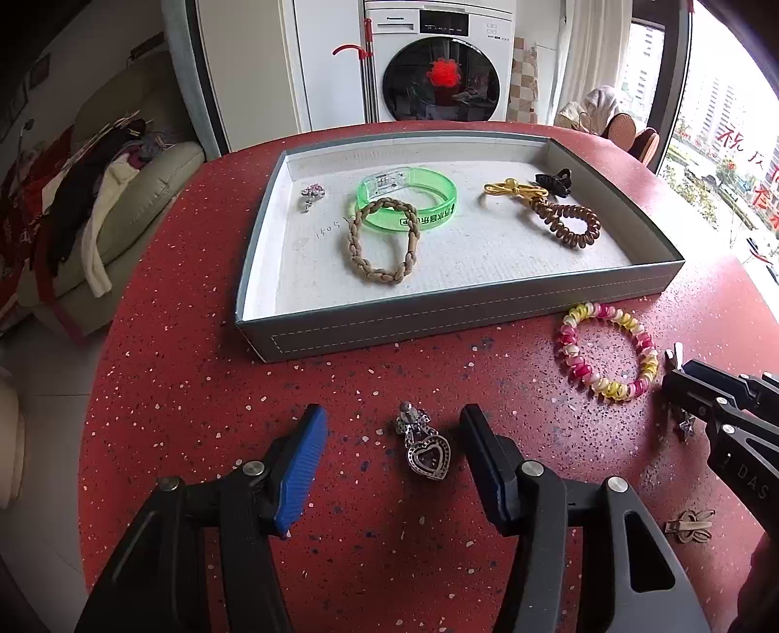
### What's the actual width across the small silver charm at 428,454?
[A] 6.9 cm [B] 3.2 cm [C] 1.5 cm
C

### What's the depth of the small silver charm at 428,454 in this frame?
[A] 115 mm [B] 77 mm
A

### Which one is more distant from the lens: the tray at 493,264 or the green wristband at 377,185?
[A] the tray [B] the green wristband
B

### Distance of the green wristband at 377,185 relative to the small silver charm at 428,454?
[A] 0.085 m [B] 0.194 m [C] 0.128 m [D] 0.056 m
B

